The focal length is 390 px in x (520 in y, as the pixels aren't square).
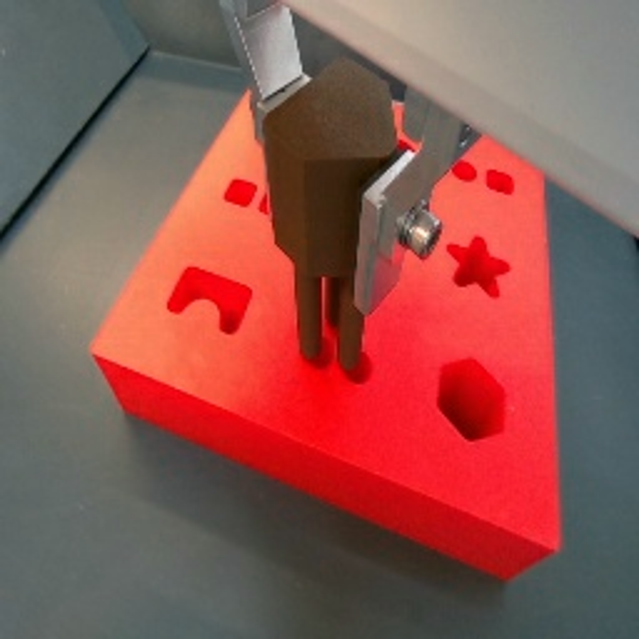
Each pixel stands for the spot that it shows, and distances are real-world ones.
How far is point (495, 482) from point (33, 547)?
0.231 m

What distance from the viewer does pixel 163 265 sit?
0.737ft

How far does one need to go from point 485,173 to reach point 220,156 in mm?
188

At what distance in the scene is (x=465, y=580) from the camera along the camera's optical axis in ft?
0.660

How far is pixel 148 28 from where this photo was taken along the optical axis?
422 millimetres

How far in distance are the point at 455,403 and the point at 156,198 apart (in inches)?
10.22

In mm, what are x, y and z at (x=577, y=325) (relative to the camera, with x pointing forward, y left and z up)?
(281, -193, -4)

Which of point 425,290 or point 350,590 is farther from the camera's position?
point 425,290

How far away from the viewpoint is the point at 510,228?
0.251 meters

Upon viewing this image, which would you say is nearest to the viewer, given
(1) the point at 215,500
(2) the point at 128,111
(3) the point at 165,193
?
(1) the point at 215,500

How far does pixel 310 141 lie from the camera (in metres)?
0.124

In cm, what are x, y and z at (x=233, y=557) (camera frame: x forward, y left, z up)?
(20.2, 4.1, -9.3)

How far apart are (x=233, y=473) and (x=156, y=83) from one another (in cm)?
33.1

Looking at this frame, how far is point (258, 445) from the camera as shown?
199mm

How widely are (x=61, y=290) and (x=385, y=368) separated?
23.2 centimetres

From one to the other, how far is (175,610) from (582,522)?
22.2cm

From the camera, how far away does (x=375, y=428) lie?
184 mm

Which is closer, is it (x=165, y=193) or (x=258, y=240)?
(x=258, y=240)

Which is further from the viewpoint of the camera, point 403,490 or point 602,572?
point 602,572

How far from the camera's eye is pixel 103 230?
30.3 centimetres

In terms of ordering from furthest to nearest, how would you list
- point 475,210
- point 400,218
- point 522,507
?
1. point 475,210
2. point 522,507
3. point 400,218

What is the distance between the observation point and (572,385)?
0.846ft

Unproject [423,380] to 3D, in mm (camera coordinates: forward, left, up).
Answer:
(197, -56, -23)
